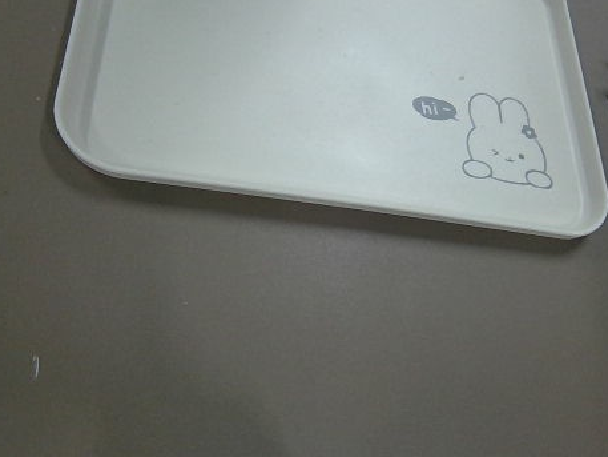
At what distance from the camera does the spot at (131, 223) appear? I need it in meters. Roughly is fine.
0.29 m
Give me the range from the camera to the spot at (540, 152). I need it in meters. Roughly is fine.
0.38 m
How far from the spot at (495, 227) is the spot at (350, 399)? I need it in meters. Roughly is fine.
0.13 m
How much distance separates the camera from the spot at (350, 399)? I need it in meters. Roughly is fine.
0.28 m
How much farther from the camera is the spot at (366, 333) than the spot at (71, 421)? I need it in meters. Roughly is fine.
0.05 m
